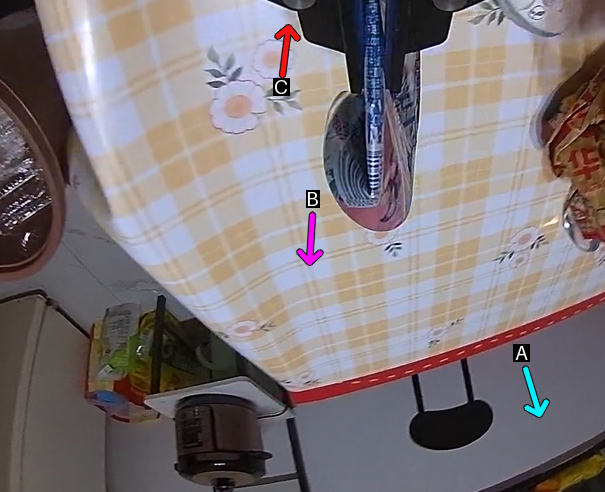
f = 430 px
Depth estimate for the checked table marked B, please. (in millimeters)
388 millimeters

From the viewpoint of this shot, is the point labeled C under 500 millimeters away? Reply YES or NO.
YES

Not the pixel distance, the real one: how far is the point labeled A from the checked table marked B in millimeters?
1188 millimeters

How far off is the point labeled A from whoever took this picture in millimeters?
1143 millimeters

